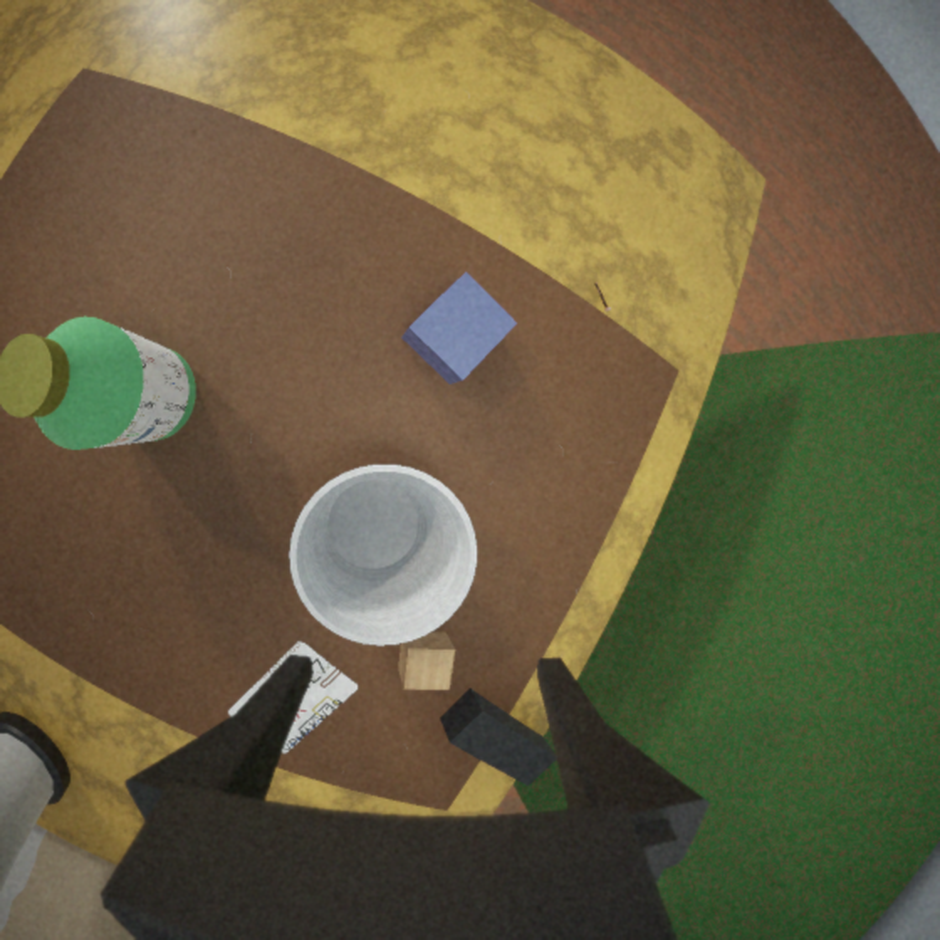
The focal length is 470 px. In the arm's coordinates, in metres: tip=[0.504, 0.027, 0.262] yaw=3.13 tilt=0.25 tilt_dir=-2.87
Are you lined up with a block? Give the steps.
Block: pixel (427, 662)
Where the gripper would land: (374, 531)
Gap right in the picture ≈ 0.027 m
Gap up in the picture ≈ -0.081 m
Picture right, in the arm's axes = (cos(yaw), sin(yaw)) = (cos(3.13), sin(3.13)) = (-1.000, 0.012)
Picture up, in the arm's axes = (-sin(yaw), cos(yaw)) = (-0.012, -1.000)
Move = gap right × picture right + gap up × picture up = 0.027 × (-1.000, 0.012) + (-0.081) × (-0.012, -1.000) = (-0.026, 0.081) m
Goal = tip + move = (0.504, 0.027) + (-0.026, 0.081) = (0.478, 0.108) m
Distance to move = √((-0.026)² + 0.081²) = 0.085 m
Lined up (within 0.02 m)? 0.085 ≥ 0.02, so no
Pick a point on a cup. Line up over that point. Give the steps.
Cup: pixel (383, 554)
Where the gripper would land: (374, 531)
Gap right in the picture ≈ 0.005 m
Gap up in the picture ≈ -0.016 m
Picture right, in the arm's axes = (cos(yaw), sin(yaw)) = (cos(3.13), sin(3.13)) = (-1.000, 0.012)
Picture up, in the arm's axes = (-sin(yaw), cos(yaw)) = (-0.012, -1.000)
Move = gap right × picture right + gap up × picture up = 0.005 × (-1.000, 0.012) + (-0.016) × (-0.012, -1.000) = (-0.005, 0.016) m
Goal = tip + move = (0.504, 0.027) + (-0.005, 0.016) = (0.499, 0.043) m
Distance to move = √((-0.005)² + 0.016²) = 0.017 m
Lined up already (within 0.02 m)? 0.017 < 0.02, so yes
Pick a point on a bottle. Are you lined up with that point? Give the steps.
Bottle: pixel (96, 385)
Where the gripper would land: (374, 531)
Gap right in the picture ≈ -0.121 m
Gap up in the picture ≈ 0.087 m
Picture right, in the arm's axes = (cos(yaw), sin(yaw)) = (cos(3.13), sin(3.13)) = (-1.000, 0.012)
Picture up, in the arm's axes = (-sin(yaw), cos(yaw)) = (-0.012, -1.000)
Move = gap right × picture right + gap up × picture up = -0.121 × (-1.000, 0.012) + 0.087 × (-0.012, -1.000) = (0.120, -0.088) m
Goal = tip + move = (0.504, 0.027) + (0.120, -0.088) = (0.624, -0.061) m
Distance to move = √(0.120² + (-0.088)²) = 0.149 m
Lined up (within 0.02 m)? 0.149 ≥ 0.02, so no
